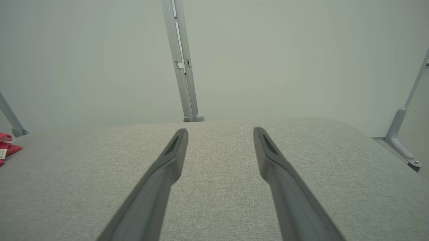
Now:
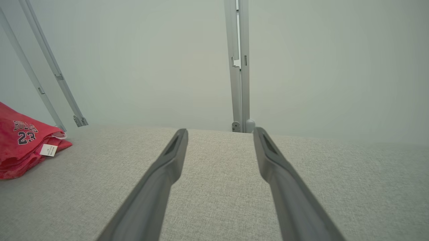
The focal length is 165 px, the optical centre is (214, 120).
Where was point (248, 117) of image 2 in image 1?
[197, 112]
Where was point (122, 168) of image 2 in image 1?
[78, 157]
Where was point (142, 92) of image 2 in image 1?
[91, 96]
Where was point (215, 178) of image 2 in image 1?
[159, 151]
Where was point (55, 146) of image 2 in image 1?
[5, 150]
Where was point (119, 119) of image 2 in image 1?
[67, 127]
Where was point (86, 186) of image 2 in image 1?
[45, 174]
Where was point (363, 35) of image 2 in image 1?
[272, 42]
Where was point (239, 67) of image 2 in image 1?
[183, 69]
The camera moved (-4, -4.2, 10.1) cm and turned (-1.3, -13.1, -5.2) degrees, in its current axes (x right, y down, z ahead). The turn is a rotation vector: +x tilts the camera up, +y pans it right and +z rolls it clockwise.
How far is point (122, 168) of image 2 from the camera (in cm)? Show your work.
Match in image 1: (78, 157)
Lens distortion: small
Corrected for the turn = (78, 157) rotated by (1.3, 13.1, 5.2) degrees = (130, 139)
Parallax in y = 139 - 168 = -29 px
Pixels from centre = 139 - 120 = 19 px
Depth = (focal length · move down - pixels from centre · move ahead) / parallax = (165 · (-4.2) - 19 · 10.1) / (-29) = (-693 - 191.9) / (-29) = -884.9 / (-29) = 30.5 cm
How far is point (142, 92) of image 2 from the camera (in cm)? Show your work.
Match in image 1: (91, 96)
Lens distortion: small
Corrected for the turn = (91, 96) rotated by (1.3, 13.1, 5.2) degrees = (144, 87)
Parallax in y = 87 - 92 = -5 px, too small to triangulate
Estimated depth ≈ 79.0 cm
